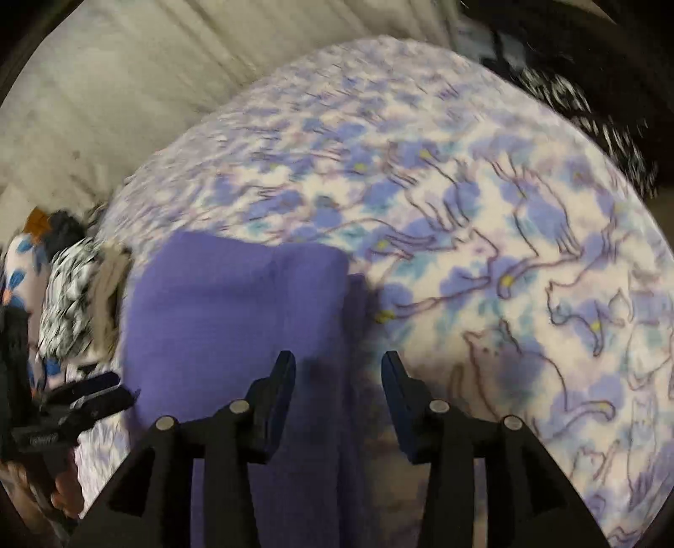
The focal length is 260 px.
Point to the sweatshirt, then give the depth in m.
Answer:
(228,303), 0.149 m

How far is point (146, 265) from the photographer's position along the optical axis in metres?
0.404

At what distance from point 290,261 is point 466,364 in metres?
0.141

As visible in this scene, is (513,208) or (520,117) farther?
(520,117)

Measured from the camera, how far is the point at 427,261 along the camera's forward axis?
21.1 centimetres

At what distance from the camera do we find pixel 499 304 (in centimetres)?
17.1

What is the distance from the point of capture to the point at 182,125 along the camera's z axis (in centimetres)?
84.1

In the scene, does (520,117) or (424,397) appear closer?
(424,397)

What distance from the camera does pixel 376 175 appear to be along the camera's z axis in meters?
0.274

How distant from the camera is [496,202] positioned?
0.202m

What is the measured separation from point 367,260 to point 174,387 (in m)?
0.191

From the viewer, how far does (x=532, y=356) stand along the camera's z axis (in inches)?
5.68

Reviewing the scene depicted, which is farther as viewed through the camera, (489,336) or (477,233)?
(477,233)

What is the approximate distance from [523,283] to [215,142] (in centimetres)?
66.9

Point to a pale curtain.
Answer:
[127,84]

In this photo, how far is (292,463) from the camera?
106 mm

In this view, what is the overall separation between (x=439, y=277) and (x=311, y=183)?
0.201m

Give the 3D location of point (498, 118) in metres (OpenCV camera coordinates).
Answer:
(0.212, -0.226, 0.234)

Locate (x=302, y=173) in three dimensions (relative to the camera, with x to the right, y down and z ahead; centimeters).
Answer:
(-4.9, -15.7, 32.2)
